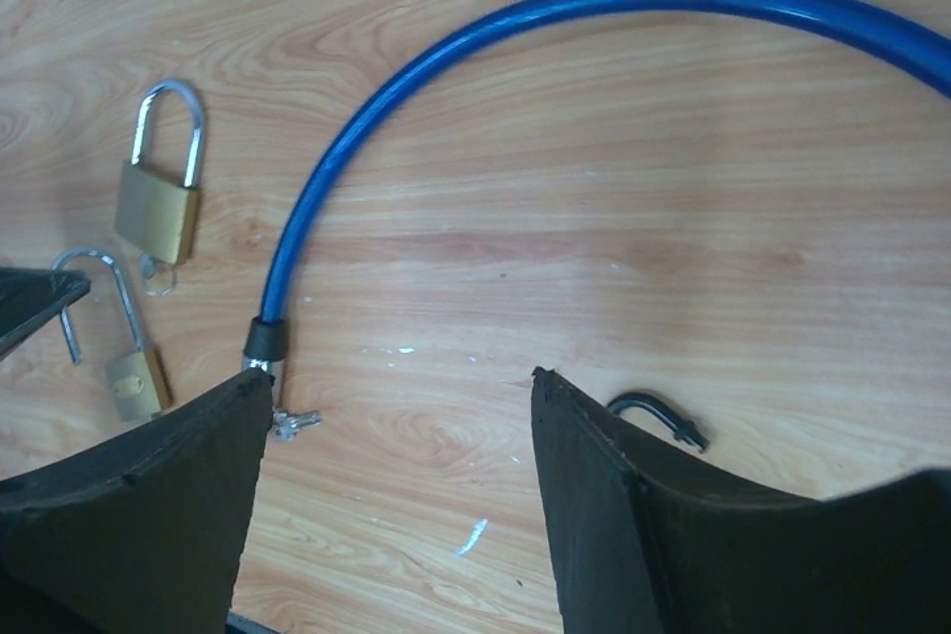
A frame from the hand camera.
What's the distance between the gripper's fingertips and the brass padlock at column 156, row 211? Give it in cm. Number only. 28.1
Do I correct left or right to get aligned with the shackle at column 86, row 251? left
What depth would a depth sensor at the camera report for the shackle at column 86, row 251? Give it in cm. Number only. 43.0
